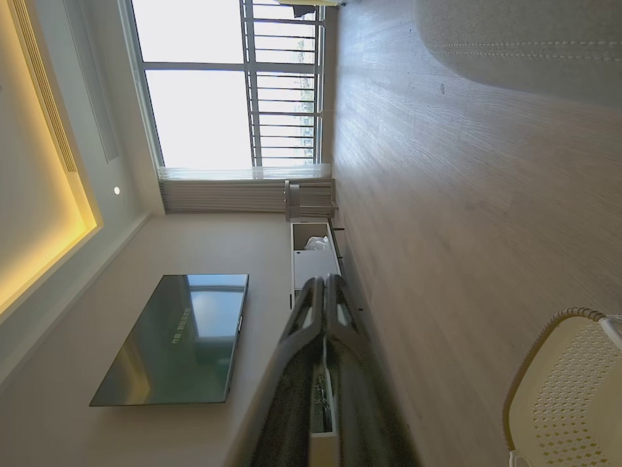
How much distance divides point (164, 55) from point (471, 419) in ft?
13.162

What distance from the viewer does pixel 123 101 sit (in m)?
3.424

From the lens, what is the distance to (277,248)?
312.1cm

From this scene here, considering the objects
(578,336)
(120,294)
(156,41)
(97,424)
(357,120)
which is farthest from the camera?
(156,41)

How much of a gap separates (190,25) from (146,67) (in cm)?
67.0

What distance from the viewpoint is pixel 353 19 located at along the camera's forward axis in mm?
2271

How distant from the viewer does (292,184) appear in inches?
132.29

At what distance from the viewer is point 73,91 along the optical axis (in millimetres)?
3057

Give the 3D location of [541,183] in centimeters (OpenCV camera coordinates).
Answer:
(45.0, -9.8, 60.9)

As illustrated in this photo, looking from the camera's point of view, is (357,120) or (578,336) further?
(357,120)

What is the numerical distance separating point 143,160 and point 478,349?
3903mm

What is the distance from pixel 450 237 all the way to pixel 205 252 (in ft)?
8.594

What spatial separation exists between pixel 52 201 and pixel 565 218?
3749 mm

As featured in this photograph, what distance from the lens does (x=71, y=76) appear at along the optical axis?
300.6 centimetres

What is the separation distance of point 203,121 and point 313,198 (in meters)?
1.586

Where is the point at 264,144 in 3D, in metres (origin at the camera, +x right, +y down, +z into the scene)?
(-0.549, -1.043, 3.826)

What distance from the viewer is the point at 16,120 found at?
264.3 cm

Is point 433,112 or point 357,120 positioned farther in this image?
point 357,120

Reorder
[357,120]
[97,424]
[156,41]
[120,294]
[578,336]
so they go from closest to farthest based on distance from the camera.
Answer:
1. [578,336]
2. [97,424]
3. [357,120]
4. [120,294]
5. [156,41]

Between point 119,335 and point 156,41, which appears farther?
point 156,41

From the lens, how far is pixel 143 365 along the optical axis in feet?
6.544

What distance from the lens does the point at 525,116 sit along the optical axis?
0.647m

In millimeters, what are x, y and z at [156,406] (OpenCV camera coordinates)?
(-866, 972, 1830)
